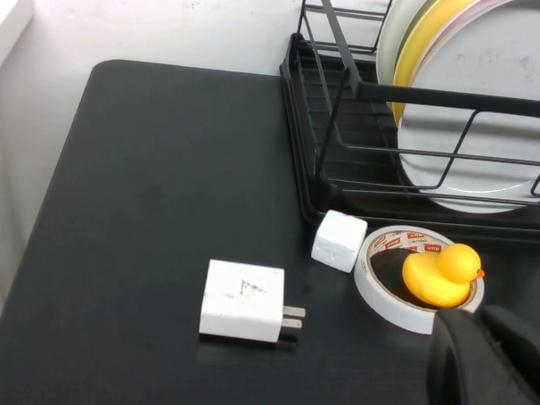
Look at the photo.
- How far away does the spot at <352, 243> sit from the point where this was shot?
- 41.2 cm
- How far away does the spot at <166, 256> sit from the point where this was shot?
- 41.6 cm
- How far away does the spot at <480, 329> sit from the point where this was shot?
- 9.4 cm
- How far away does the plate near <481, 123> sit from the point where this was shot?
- 48.0 cm
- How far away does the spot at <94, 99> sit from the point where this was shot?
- 58.9 cm
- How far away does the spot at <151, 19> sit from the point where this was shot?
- 68.0 cm
